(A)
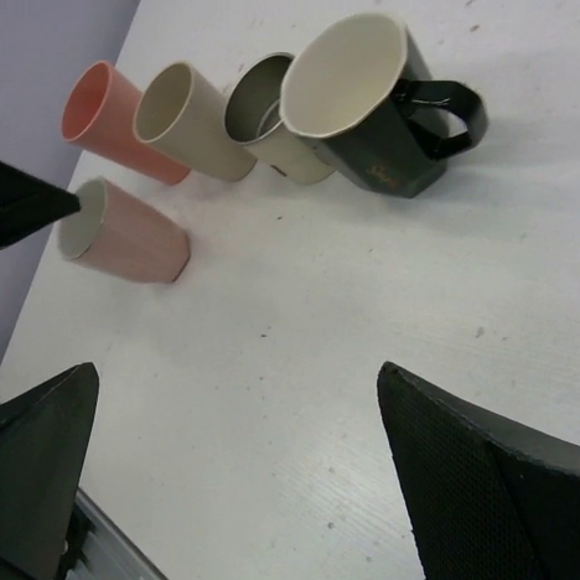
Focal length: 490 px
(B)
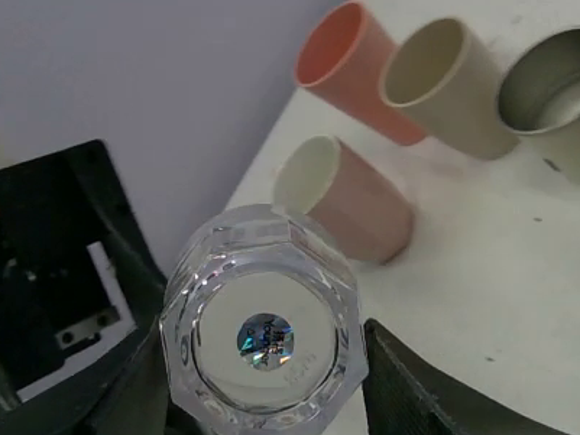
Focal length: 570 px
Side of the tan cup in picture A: left.
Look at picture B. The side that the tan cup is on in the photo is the right.
